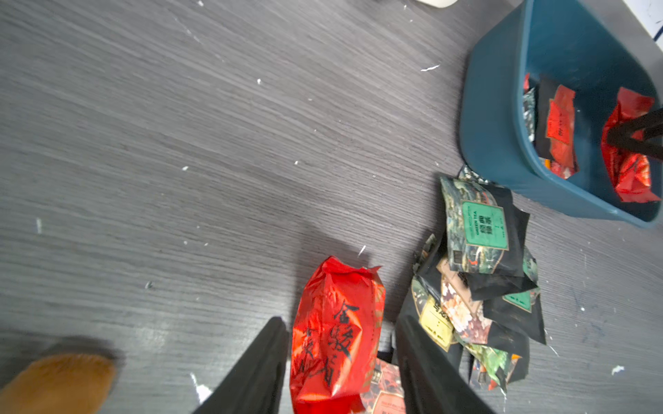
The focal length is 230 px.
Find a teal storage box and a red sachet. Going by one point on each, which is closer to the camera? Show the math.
Teal storage box: pixel (551, 39), depth ≈ 23.6 cm
Red sachet: pixel (337, 326), depth ≈ 14.1 cm
Compare the depths: 14.1 < 23.6
Answer: red sachet
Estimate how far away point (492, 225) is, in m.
0.202
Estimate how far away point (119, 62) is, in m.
0.131
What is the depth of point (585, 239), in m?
0.299
